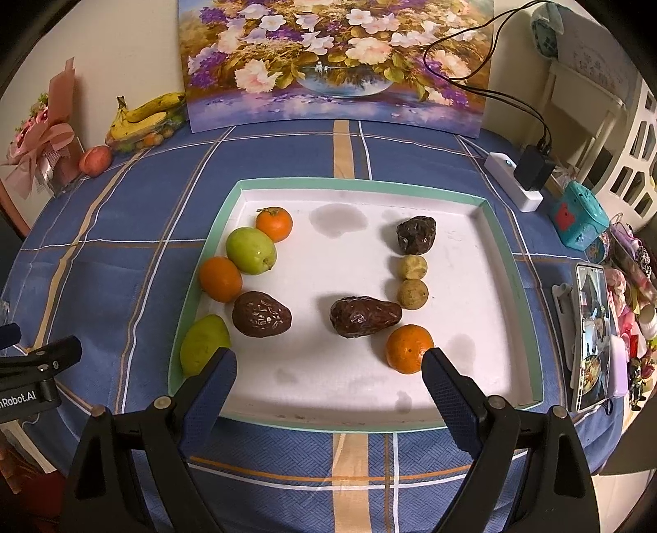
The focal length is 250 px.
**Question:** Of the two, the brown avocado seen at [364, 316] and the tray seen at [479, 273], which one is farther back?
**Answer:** tray

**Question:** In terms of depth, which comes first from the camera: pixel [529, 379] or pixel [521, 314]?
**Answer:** pixel [529, 379]

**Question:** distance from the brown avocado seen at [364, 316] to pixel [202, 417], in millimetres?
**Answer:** 125

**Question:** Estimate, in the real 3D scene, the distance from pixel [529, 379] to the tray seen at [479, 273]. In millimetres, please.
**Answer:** 118

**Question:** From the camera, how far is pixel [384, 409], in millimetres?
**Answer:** 164

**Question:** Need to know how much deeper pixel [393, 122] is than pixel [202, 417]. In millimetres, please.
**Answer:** 322

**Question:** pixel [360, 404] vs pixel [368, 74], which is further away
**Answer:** pixel [368, 74]

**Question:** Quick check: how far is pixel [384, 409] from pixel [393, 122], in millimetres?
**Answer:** 459

